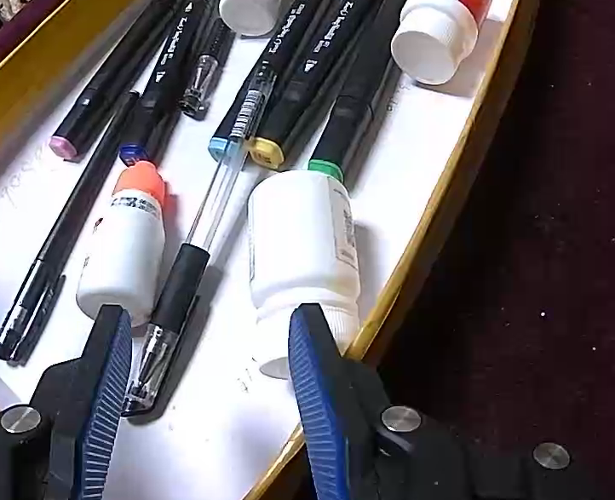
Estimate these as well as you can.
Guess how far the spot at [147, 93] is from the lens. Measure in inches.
9.0
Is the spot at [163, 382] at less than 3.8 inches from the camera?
no
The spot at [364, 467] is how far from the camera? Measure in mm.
78
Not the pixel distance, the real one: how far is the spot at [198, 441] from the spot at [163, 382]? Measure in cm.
2.4
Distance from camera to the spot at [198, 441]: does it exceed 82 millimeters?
yes
